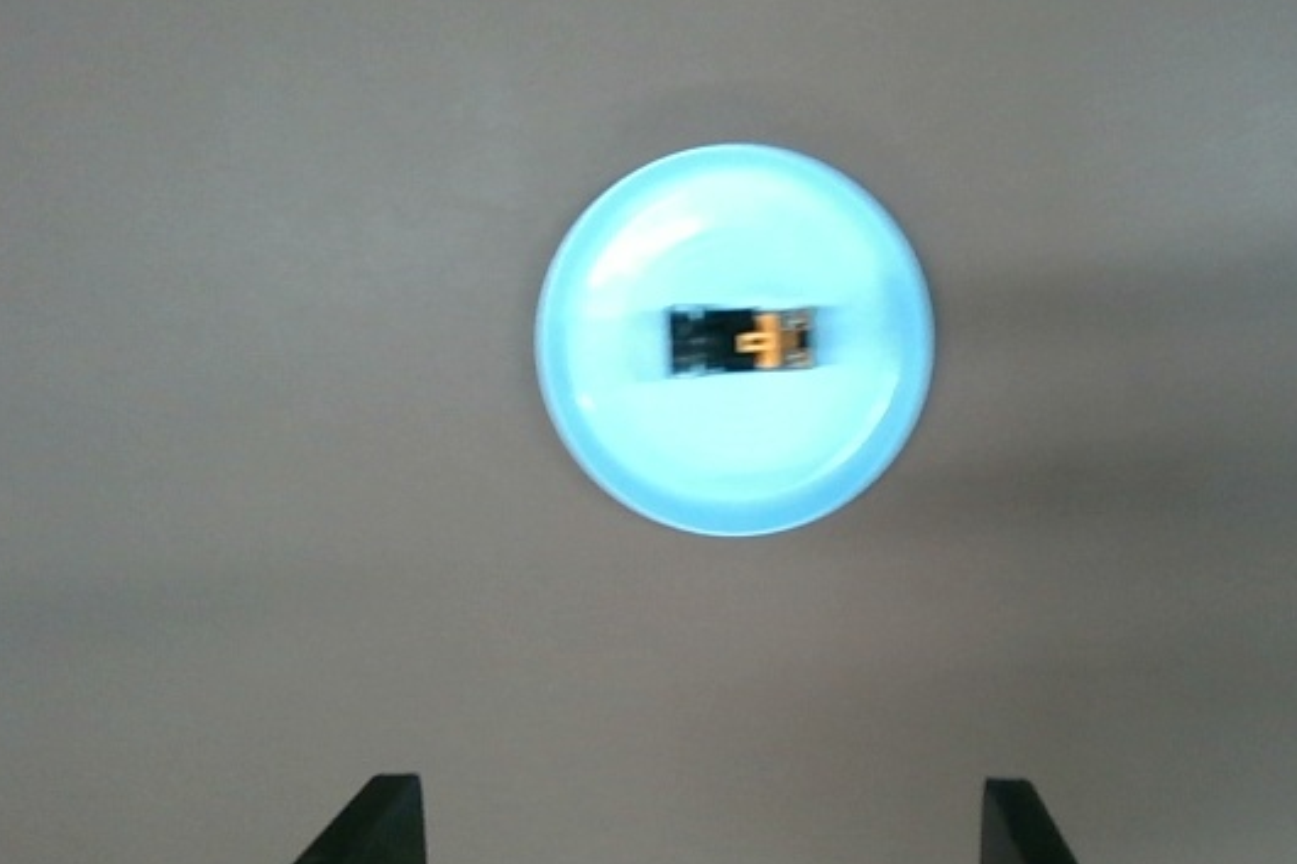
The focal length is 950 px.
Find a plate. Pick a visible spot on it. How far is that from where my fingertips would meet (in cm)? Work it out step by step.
Where the fingertips would meet: pixel (701, 831), depth ~ 16.4 cm
Plate: pixel (615, 434), depth ~ 47.4 cm
Forward = object depth - fingertip depth = 47.4 - 16.4 = 31.0 cm
Right of the fingertips ~ -6.2 cm
Down from the fingertips ~ -8.1 cm
Distance = sqrt(forward**2 + right**2 + down**2) = sqrt(31.0**2 + (-6.2)**2 + (-8.1)**2) = 32.6 cm
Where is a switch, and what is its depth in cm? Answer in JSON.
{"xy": [747, 343], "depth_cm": 43.4}
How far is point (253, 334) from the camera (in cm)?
47.4
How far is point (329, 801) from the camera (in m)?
0.530
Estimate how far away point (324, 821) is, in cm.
53.3
